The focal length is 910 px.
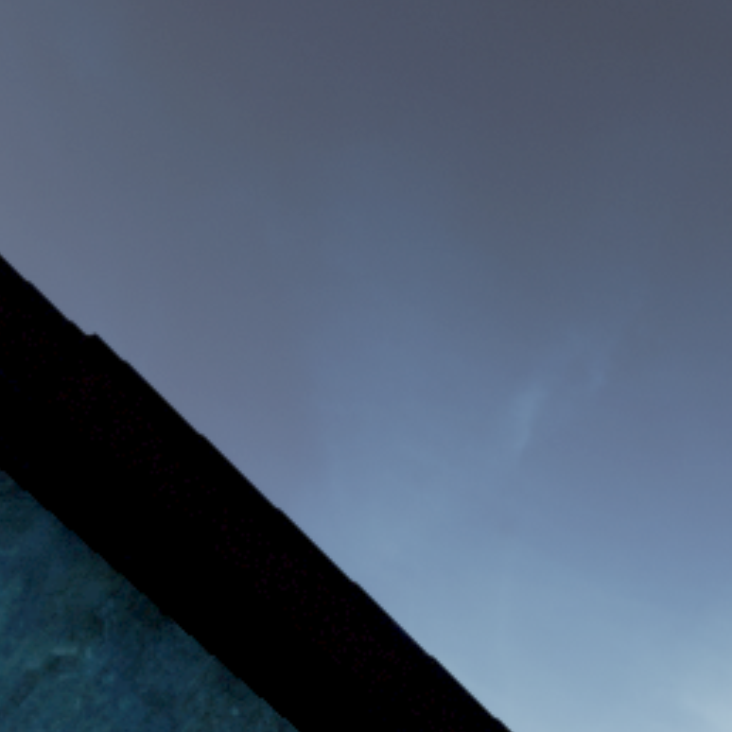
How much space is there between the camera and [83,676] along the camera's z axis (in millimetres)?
1497

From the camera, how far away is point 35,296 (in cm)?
165

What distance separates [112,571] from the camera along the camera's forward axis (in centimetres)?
160

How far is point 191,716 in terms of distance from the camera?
1.56 m

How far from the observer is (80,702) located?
1477mm

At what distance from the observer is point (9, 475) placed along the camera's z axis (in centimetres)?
157

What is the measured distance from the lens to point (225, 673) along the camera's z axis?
1626mm

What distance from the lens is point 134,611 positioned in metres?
1.59

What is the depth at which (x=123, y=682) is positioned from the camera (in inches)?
60.1
